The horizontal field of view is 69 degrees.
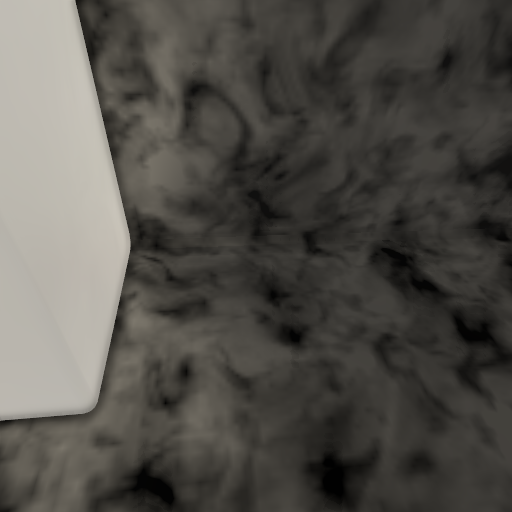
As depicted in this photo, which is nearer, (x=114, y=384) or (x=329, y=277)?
(x=114, y=384)

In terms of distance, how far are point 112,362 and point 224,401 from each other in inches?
2.31

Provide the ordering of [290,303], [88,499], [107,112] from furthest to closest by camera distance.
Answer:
[290,303], [107,112], [88,499]

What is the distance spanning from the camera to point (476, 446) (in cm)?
15.9

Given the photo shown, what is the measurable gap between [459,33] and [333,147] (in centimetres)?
7.9

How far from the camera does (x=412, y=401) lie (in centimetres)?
17.3

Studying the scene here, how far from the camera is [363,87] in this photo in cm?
19.4

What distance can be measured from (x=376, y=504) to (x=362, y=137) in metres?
0.18

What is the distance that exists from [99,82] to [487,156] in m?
0.23

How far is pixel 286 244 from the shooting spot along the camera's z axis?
0.25 m

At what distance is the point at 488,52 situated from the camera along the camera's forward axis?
0.19m

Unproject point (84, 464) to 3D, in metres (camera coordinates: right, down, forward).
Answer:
(-0.068, 0.083, 0.146)

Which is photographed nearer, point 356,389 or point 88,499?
point 88,499

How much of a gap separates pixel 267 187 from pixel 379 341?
0.11 m

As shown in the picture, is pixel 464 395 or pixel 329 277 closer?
pixel 464 395

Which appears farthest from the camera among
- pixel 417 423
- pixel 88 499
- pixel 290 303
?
pixel 290 303

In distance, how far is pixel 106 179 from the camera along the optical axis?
0.633 ft

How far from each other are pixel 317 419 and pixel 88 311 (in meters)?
0.11

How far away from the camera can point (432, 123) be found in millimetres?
212

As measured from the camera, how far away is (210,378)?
6.95 inches

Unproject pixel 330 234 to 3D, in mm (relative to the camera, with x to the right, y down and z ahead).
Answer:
(52, -15, 258)

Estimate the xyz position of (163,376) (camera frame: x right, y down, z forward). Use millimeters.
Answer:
(-44, 57, 176)

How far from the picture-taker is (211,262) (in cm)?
23.6
